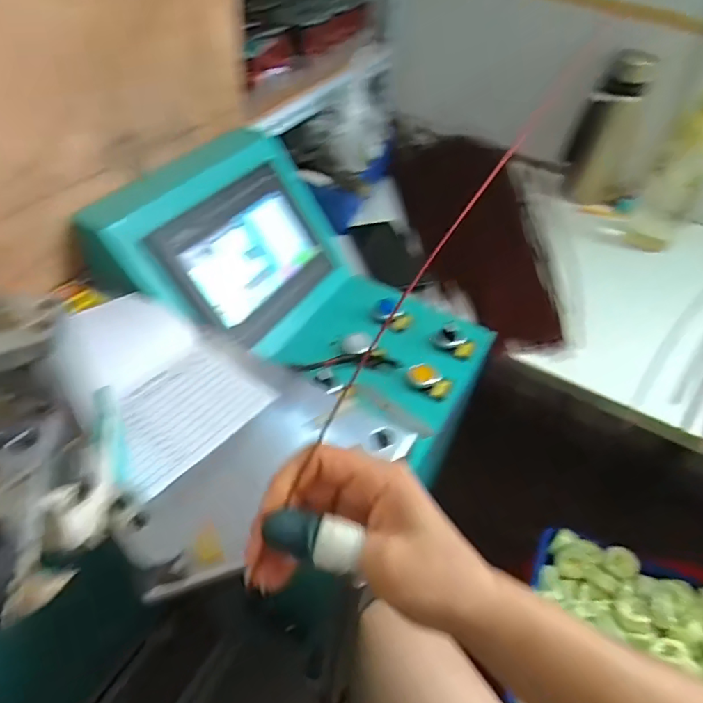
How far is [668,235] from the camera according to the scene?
90.0 cm

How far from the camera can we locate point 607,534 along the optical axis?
120.8 centimetres

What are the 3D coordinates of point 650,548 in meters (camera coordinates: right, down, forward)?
(0.635, 0.418, 1.158)

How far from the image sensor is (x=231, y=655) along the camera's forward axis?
104.8cm

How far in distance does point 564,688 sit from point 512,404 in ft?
3.298

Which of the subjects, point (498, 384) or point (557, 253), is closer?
point (557, 253)

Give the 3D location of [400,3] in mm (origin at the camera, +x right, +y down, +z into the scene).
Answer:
(85, -604, 946)

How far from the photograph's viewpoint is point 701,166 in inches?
30.75

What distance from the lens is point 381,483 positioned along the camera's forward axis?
0.286 meters

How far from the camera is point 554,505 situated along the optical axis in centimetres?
126.2

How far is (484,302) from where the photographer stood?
0.807 m

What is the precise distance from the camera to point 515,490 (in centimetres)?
130.0

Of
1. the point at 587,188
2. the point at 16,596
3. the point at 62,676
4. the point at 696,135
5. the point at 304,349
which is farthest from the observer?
the point at 587,188

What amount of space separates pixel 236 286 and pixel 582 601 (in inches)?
22.41

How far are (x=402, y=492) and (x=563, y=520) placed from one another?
1110 mm

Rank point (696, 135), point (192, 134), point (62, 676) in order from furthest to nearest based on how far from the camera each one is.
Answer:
point (62, 676) > point (696, 135) > point (192, 134)

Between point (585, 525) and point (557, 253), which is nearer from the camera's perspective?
point (557, 253)

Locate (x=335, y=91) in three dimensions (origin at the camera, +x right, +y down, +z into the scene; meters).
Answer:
(-0.025, -0.393, 0.824)

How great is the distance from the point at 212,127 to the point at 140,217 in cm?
16.4

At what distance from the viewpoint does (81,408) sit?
331mm

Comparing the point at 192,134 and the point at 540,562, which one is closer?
the point at 192,134

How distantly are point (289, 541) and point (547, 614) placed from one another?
6.00 inches

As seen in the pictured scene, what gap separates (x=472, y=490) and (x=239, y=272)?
91.6 centimetres
